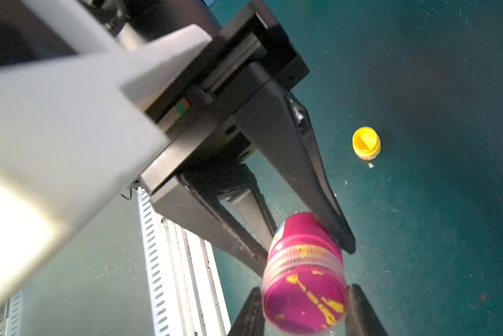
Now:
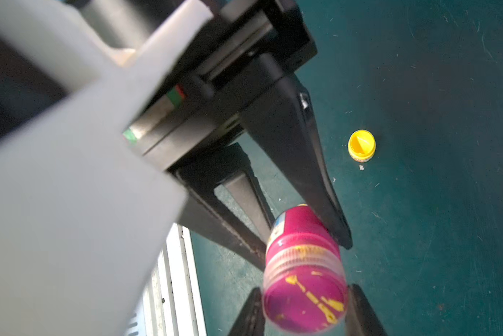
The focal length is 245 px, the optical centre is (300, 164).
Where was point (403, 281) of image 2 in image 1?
[434, 273]
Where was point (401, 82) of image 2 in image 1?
[395, 76]
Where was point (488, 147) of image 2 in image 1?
[496, 118]
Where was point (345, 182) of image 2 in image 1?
[357, 182]
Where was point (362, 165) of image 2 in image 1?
[371, 163]
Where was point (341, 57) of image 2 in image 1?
[334, 68]
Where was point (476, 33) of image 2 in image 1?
[459, 16]
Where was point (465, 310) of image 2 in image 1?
out of view
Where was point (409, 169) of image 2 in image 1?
[418, 156]
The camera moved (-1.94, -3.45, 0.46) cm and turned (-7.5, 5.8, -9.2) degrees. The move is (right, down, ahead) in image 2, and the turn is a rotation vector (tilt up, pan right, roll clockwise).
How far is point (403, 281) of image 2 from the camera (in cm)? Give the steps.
Match in image 1: (434, 273)
Lens distortion: small, but non-square pixels can throw off triangulation
Depth ≈ 28.5 cm
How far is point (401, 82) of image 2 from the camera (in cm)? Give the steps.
Match in image 1: (395, 76)
Lens distortion: small, but non-square pixels can throw off triangulation
Depth ≈ 33.3 cm
